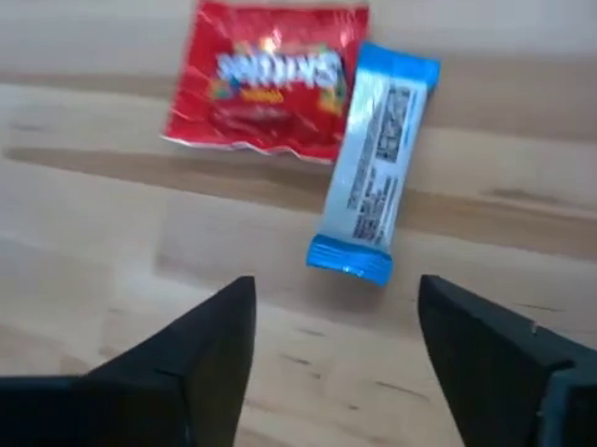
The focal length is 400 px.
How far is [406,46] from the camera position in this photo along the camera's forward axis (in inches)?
6.75

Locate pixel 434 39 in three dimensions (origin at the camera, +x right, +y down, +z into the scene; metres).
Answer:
(0.057, -0.078, 0.168)

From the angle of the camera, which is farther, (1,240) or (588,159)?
(1,240)

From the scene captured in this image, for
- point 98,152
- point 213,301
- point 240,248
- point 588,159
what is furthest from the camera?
point 98,152

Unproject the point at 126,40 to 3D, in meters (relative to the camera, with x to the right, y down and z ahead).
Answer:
(-0.092, -0.098, 0.215)

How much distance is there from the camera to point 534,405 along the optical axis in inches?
2.39

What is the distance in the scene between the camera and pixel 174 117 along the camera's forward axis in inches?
7.49

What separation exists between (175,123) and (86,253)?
3.38 inches

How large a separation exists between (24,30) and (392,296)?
0.256 meters

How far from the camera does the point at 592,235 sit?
147 mm

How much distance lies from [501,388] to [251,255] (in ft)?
0.427

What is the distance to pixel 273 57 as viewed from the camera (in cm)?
17.8

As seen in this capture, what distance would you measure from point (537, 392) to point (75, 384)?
0.062 metres

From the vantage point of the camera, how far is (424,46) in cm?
16.9

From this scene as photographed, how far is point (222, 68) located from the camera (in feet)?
0.611

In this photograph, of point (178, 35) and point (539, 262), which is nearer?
point (539, 262)

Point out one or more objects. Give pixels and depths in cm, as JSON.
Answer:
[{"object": "blue candy", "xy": [373, 162], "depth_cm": 15.7}]

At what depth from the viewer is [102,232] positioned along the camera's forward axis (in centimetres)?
21.0
